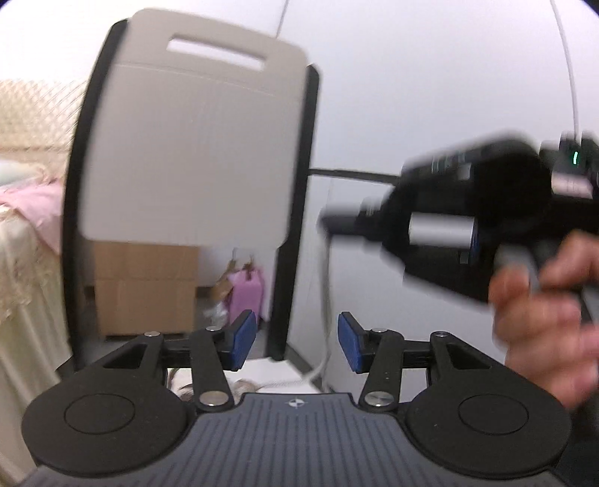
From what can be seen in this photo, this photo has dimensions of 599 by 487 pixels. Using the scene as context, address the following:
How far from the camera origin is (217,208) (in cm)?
36.2

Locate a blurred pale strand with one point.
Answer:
(324, 299)

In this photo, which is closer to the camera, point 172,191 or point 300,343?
point 172,191

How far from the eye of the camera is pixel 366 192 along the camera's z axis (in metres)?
0.772

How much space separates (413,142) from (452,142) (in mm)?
116

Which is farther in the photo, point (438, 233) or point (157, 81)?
point (438, 233)

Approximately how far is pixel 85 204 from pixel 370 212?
1.058 ft

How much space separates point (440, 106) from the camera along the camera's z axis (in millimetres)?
561

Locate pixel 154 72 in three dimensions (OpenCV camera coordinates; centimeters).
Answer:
(-18.8, -23.6, 28.0)

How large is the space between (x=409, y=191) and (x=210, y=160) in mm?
277

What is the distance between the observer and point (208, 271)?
151.1cm

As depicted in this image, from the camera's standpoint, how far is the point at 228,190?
0.365m

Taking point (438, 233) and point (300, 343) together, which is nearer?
point (438, 233)

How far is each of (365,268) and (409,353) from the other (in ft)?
2.269

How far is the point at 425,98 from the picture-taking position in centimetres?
59.7

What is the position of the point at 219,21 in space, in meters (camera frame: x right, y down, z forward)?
(-0.115, -0.346, 0.305)

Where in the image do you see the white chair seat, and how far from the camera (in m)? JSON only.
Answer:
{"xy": [275, 368], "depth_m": 0.416}

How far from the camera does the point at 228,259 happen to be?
5.112 ft

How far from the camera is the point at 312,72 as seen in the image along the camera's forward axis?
0.390 metres
